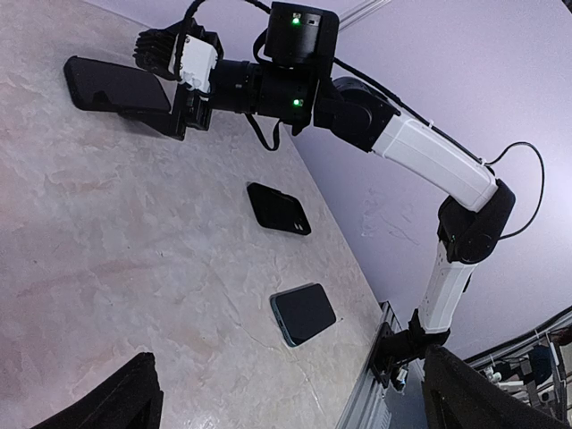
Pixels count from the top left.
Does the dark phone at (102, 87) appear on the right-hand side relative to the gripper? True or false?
False.
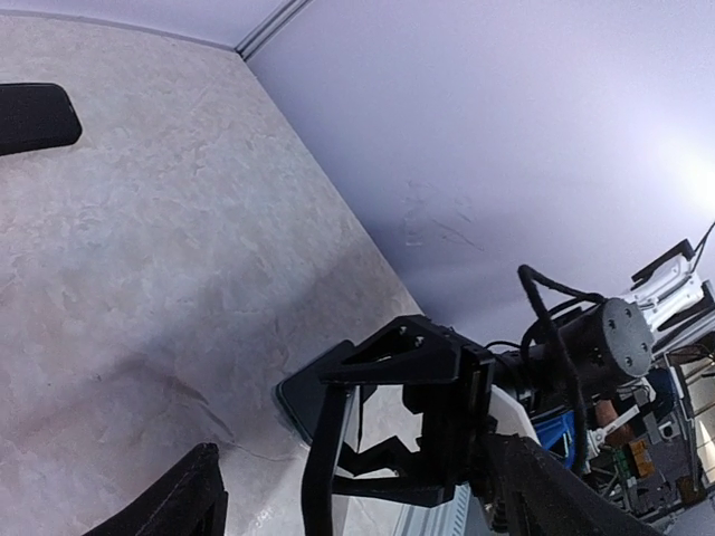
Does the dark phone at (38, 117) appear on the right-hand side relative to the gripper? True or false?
False.
